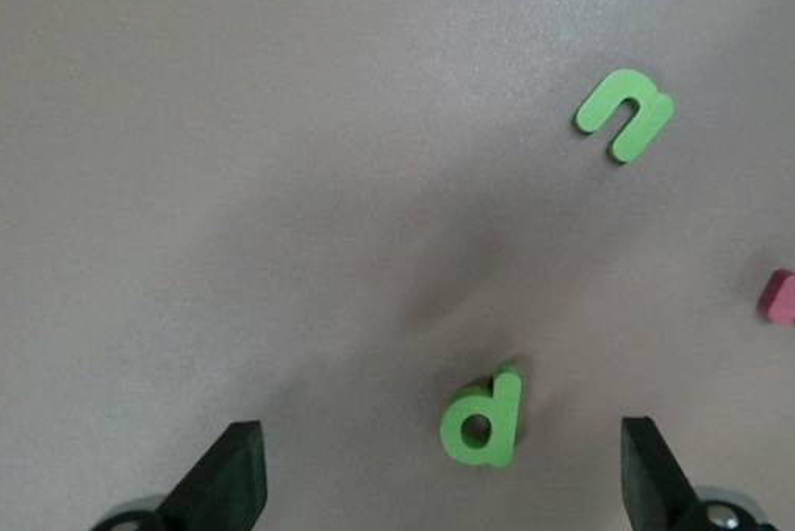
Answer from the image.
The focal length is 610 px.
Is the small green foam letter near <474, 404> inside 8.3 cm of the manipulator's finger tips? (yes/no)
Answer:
yes
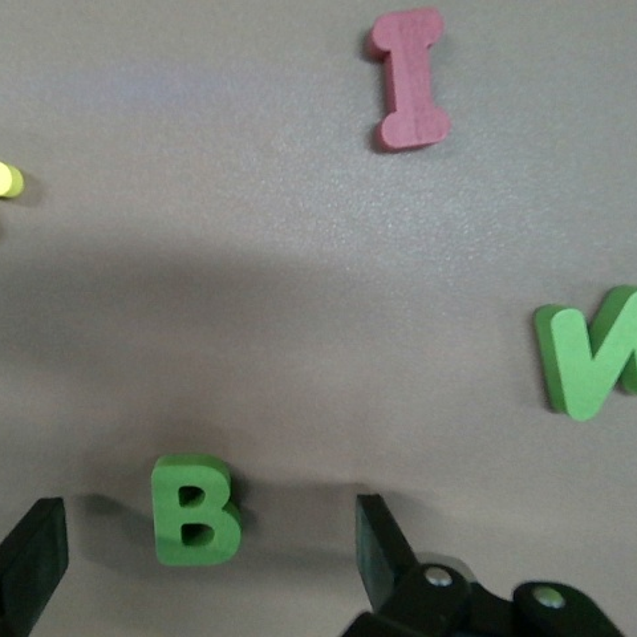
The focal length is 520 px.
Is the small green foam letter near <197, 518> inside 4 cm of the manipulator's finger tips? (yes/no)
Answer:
yes
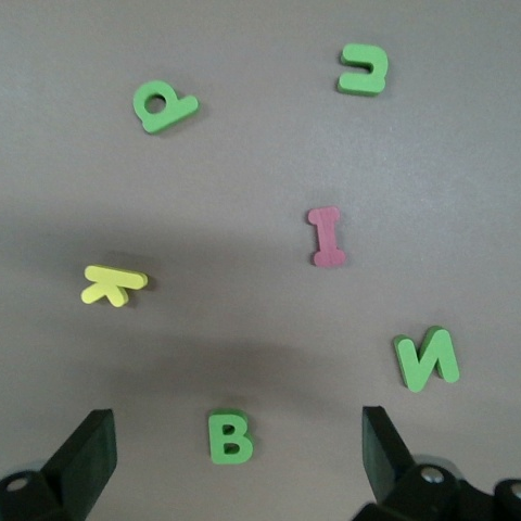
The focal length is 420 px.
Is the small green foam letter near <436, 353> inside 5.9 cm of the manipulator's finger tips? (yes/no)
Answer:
no
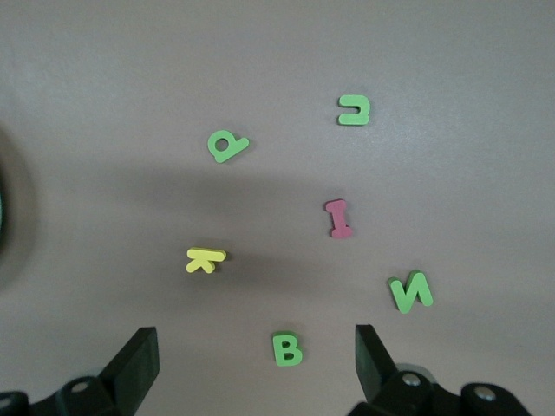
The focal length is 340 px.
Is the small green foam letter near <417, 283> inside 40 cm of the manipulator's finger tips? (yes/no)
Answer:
yes
